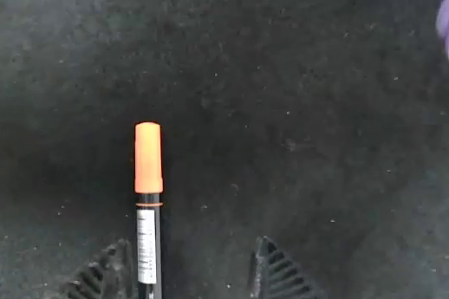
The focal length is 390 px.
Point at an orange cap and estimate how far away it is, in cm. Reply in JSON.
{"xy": [148, 182], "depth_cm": 14.7}
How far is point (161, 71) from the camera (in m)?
0.15
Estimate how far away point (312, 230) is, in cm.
16.6
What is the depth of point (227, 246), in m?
0.16
